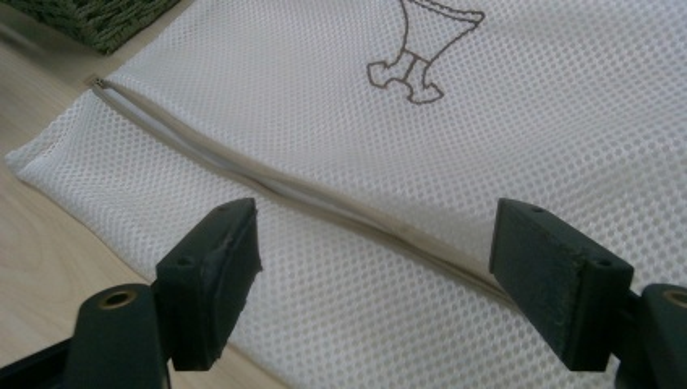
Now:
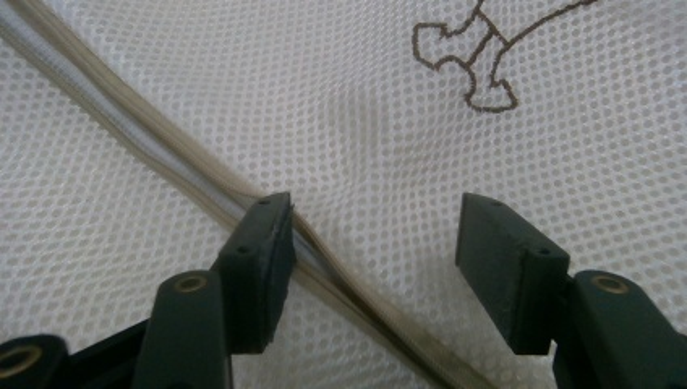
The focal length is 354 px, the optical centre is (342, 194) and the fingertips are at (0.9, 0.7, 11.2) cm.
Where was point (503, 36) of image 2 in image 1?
[424, 59]
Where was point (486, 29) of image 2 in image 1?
[411, 58]
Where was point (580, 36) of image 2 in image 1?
[473, 48]
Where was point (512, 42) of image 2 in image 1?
[432, 61]
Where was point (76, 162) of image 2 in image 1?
[171, 178]
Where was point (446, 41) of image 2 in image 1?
[387, 70]
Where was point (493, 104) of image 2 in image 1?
[428, 98]
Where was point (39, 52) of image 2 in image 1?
[134, 113]
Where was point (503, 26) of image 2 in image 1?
[423, 53]
